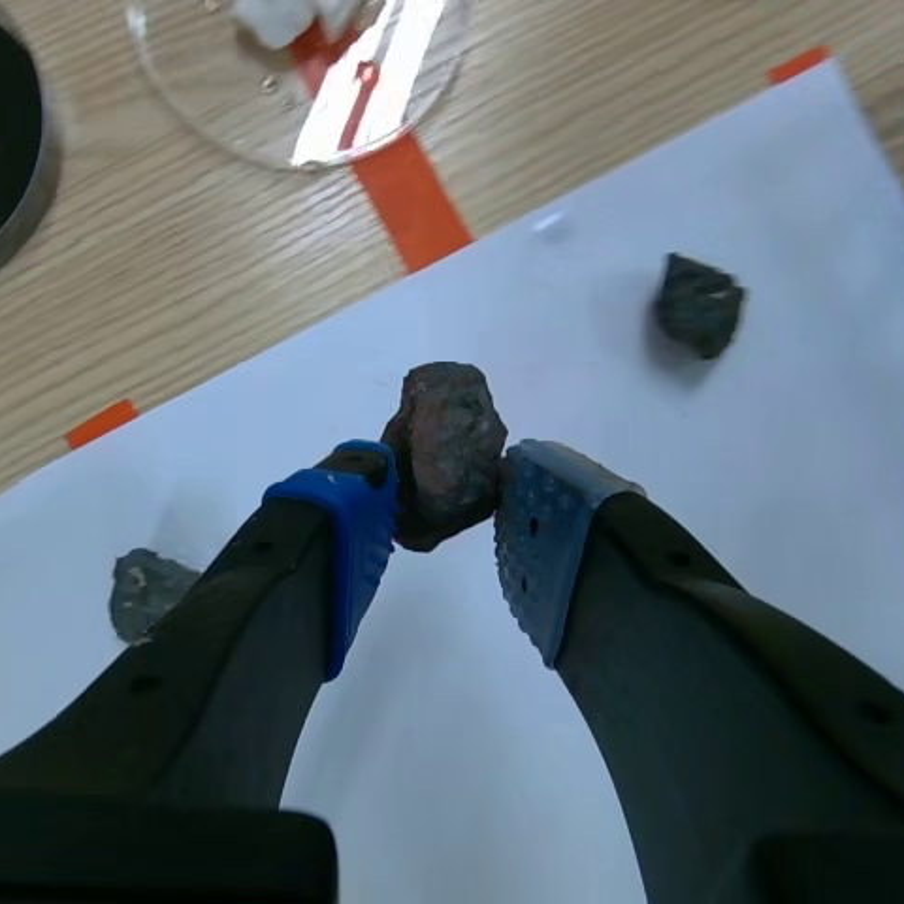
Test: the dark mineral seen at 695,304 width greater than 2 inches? No
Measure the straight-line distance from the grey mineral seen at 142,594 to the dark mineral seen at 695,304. 6.0 inches
